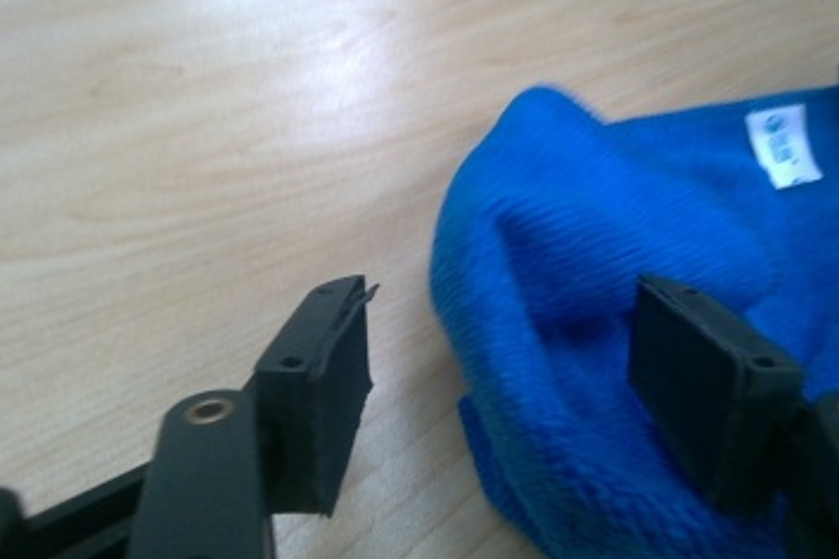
Question: Is the breadth of the white tag smaller than 1 centimetre? Write 1 for yes and 0 for no.
Answer: 0

